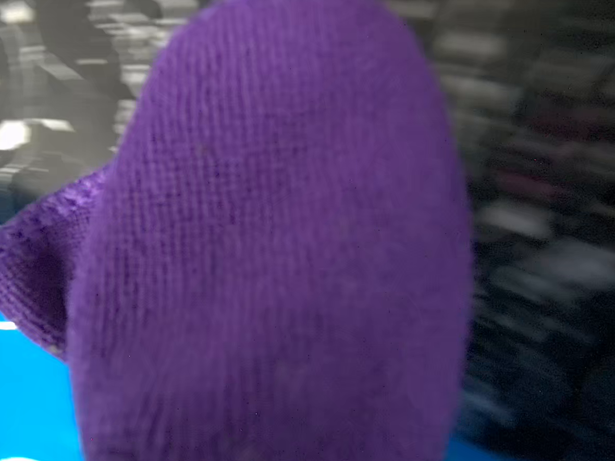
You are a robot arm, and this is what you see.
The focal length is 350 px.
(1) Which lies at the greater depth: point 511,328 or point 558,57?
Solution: Point 511,328 is deeper.
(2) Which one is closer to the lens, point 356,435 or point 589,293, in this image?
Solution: Point 356,435, by the look of it.
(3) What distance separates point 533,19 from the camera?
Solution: Estimated at 3.4 inches.
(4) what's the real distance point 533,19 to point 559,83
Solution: I get 0.6 inches.
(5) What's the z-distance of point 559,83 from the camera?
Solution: Roughly 3.6 inches from the viewpoint.
